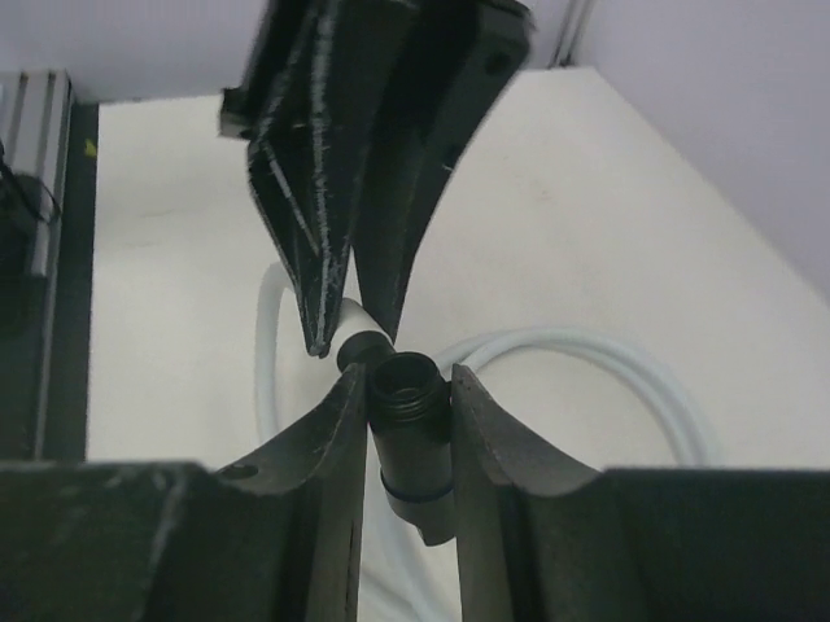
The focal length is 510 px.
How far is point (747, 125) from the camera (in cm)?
57.6
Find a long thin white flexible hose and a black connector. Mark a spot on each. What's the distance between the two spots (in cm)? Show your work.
Long thin white flexible hose: at (687, 433), depth ≈ 41.0 cm
Black connector: at (407, 391), depth ≈ 13.8 cm
Gap across the image ≈ 23.6 cm
Depth gap = 41.0 − 13.8 = 27.2 cm
Distance = √(gap across the image² + depth gap²) = √(23.6² + 27.2²) = 36.0 cm
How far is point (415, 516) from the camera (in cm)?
15.7
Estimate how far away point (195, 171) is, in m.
0.55
